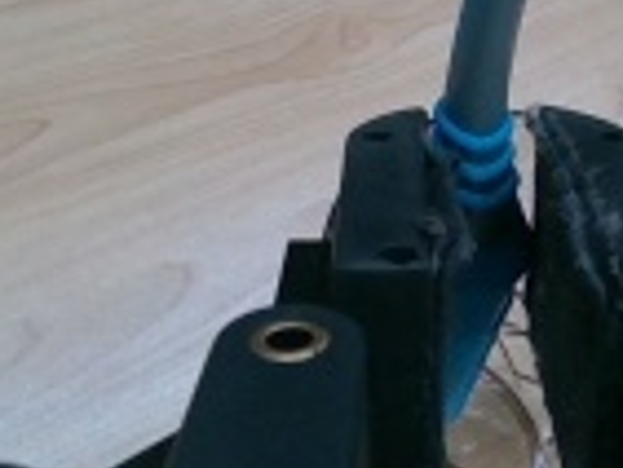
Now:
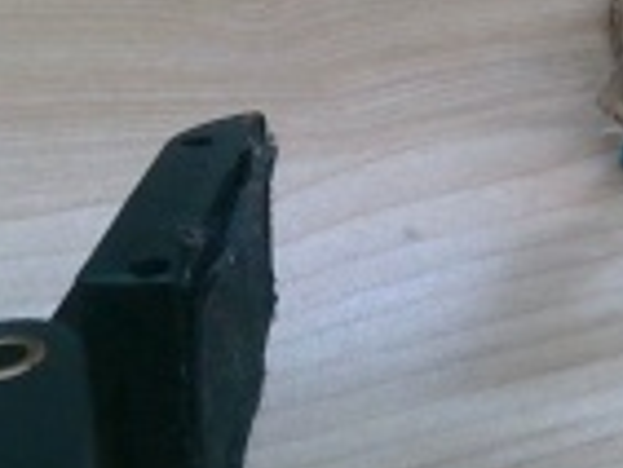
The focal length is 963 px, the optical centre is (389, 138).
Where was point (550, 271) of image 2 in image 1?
out of view
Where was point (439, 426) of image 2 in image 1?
out of view
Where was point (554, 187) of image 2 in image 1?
out of view
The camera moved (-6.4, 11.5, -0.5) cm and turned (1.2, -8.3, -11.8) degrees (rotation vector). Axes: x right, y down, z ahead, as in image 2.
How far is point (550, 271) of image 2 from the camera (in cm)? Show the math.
Match in image 1: out of view, so can't triangulate
Estimated depth ≈ 20.1 cm
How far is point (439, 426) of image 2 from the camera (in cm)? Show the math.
Match in image 1: out of view, so can't triangulate
Estimated depth ≈ 17.7 cm
